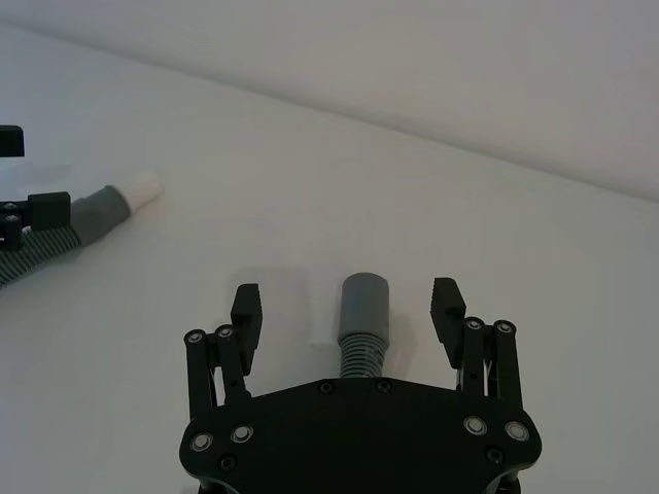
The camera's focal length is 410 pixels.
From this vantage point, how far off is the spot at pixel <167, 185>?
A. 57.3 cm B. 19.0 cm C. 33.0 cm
C.
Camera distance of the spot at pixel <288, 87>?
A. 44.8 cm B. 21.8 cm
A.
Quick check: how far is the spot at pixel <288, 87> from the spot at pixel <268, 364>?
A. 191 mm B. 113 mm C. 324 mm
C.
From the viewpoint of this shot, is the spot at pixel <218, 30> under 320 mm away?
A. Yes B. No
B.
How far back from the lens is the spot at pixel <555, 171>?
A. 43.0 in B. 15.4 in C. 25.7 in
B.
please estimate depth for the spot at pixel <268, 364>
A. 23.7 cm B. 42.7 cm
A.
